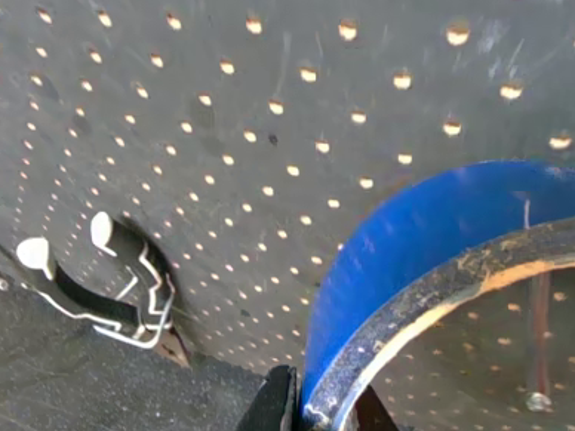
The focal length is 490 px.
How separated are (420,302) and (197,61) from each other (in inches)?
4.35

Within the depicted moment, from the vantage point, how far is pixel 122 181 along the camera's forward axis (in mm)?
228

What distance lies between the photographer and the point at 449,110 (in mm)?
126

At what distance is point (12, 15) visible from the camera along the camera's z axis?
17.4 cm

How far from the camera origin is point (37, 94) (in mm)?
203

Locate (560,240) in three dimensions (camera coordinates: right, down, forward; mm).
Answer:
(39, 4, 67)

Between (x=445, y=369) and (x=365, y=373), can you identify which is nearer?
(x=365, y=373)

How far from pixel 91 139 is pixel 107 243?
5.7cm

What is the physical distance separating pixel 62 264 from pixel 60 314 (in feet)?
0.376

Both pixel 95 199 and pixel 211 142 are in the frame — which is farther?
pixel 95 199

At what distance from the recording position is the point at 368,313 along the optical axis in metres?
0.077

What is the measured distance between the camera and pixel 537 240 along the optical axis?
0.068 meters

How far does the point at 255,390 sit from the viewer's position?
356 millimetres

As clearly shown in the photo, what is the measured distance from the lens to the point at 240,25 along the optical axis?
5.32 inches

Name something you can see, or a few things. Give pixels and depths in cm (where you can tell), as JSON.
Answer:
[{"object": "tape roll", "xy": [466, 280], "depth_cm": 7.1}, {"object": "metal hook", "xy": [535, 354]}]

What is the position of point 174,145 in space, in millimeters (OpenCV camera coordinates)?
(-43, -27, 191)

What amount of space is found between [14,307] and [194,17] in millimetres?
420

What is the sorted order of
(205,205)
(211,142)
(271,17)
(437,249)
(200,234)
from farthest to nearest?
(200,234), (205,205), (211,142), (271,17), (437,249)
